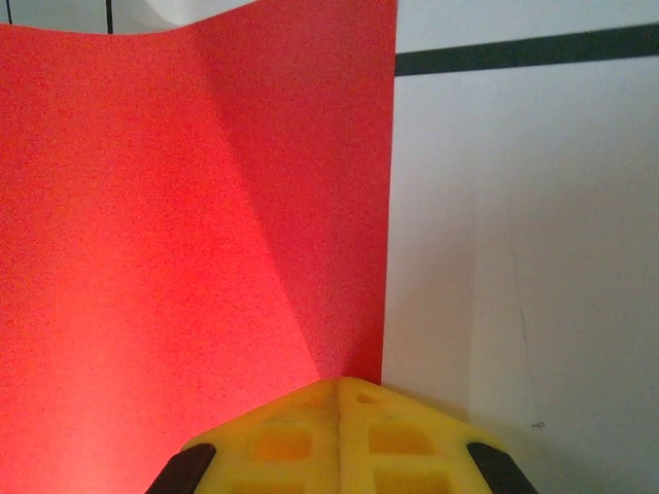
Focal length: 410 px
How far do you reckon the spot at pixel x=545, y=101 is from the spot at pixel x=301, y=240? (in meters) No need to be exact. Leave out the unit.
0.06
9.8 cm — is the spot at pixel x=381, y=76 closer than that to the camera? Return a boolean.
True
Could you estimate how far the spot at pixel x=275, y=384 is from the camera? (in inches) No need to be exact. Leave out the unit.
4
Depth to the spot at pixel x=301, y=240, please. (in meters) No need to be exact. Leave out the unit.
0.09
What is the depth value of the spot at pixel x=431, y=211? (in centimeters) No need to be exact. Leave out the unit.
7
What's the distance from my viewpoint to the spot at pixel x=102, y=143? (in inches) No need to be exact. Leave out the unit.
5
